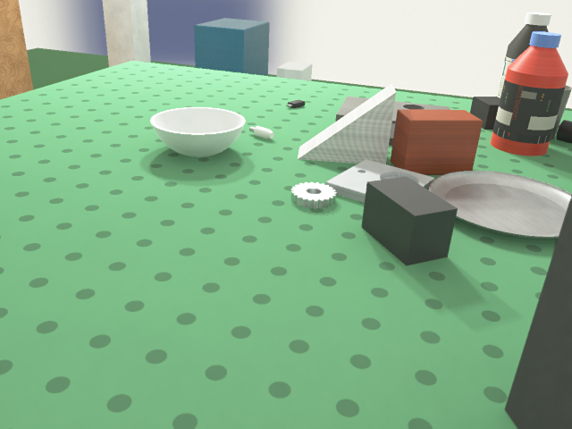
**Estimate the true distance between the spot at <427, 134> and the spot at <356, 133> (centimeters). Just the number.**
7.3

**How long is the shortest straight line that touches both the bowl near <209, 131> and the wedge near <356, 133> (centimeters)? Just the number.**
6.6

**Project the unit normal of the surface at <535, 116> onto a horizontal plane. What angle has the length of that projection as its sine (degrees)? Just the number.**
90

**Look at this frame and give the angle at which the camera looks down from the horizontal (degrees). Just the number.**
26

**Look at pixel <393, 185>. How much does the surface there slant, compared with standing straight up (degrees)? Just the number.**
90

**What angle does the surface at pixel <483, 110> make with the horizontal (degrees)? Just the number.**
89

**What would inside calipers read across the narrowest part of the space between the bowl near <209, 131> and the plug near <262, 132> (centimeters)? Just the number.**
3.6

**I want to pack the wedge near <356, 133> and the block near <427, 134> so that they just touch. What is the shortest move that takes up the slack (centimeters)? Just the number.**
0.6

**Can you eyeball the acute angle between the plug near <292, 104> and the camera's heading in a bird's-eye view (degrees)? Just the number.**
40

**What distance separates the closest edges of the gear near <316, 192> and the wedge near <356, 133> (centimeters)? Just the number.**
8.1

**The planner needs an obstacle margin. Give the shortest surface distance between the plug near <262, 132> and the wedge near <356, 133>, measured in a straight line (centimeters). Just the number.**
3.7

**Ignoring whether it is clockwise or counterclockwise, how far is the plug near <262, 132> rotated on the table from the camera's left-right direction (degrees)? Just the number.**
40

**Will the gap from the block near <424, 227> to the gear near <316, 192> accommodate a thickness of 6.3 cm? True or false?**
false

